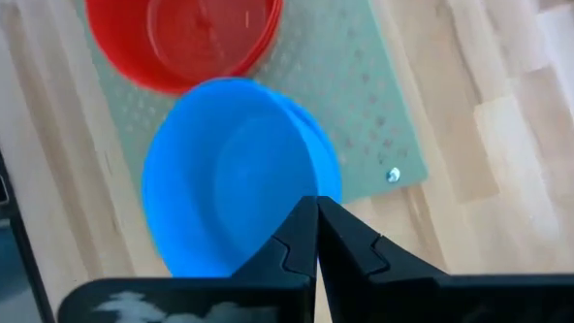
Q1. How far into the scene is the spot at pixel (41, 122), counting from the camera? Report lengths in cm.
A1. Looks like 42.4 centimeters.

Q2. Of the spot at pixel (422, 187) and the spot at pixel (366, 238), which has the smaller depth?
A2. That's the spot at pixel (366, 238).

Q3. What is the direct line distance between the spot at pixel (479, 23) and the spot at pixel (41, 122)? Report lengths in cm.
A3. Estimated: 54.9 centimeters.

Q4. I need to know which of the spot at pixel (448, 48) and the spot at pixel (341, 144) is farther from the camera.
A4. My answer is the spot at pixel (448, 48).

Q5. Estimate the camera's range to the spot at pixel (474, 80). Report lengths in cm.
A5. It's roughly 33.0 centimeters from the lens.

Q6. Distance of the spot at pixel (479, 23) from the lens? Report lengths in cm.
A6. About 32.7 centimeters from the camera.

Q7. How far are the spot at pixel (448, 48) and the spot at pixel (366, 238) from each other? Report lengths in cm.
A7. Approximately 33.3 centimeters.

